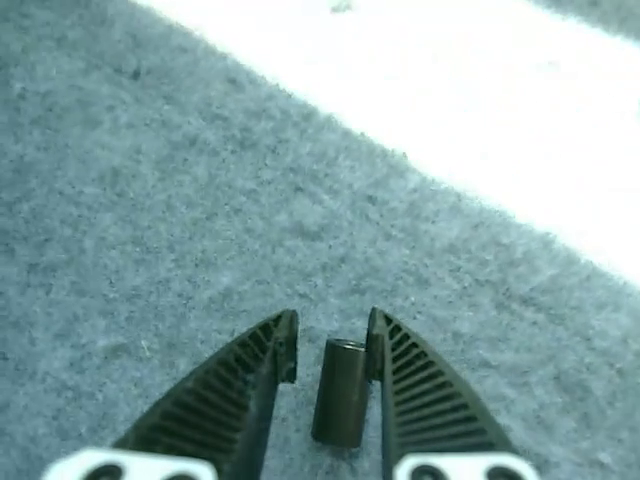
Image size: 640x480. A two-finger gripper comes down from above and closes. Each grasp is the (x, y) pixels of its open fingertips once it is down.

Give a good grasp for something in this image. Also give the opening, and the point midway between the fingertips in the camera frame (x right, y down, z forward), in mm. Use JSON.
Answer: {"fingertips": [[294, 375], [401, 401]], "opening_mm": 40, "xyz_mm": [5, 53, 162]}

